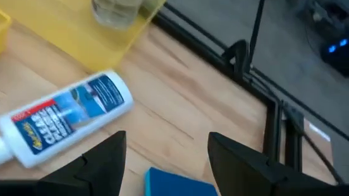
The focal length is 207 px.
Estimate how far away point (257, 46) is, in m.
2.175
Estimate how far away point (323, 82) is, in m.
2.414
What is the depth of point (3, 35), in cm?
23.9
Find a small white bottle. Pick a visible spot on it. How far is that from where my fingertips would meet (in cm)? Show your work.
Where the fingertips would meet: at (168, 139), depth ≈ 10.9 cm
Small white bottle: at (63, 118), depth ≈ 23.4 cm
Ahead = object depth − fingertip depth = 23.4 − 10.9 = 12.5 cm
Right of the fingertips ≈ -10.7 cm
Down from the fingertips ≈ -0.3 cm
Total distance = √(ahead² + right² + down²) = √(12.5² + (-10.7)² + (-0.3)²) = 16.5 cm
